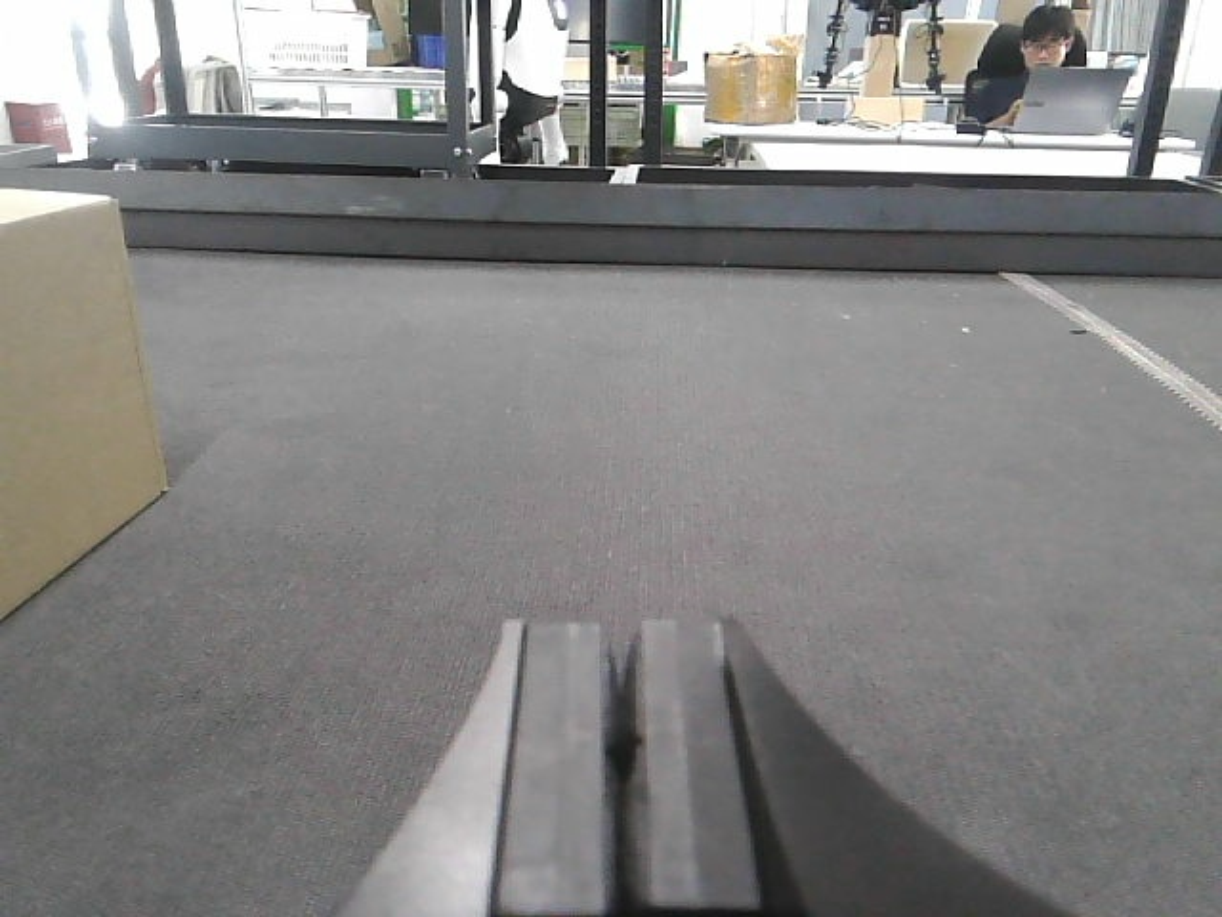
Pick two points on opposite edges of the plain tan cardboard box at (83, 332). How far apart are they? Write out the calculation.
Real span ≈ 16.4 cm
Endpoints: (83, 195), (83, 554)
Apparent span = 554 − 195 = 359 px
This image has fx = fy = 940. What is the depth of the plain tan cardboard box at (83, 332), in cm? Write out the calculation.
Depth = focal length × real span ÷ apparent span = 940 × 16.4 ÷ 359 = 42.9 cm
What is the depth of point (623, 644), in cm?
38.4
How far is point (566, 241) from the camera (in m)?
0.982
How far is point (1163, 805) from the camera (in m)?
0.307
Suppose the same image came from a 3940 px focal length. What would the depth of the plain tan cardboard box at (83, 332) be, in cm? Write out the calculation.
Depth = focal length × real span ÷ apparent span = 3940 × 16.4 ÷ 359 = 180.0 cm
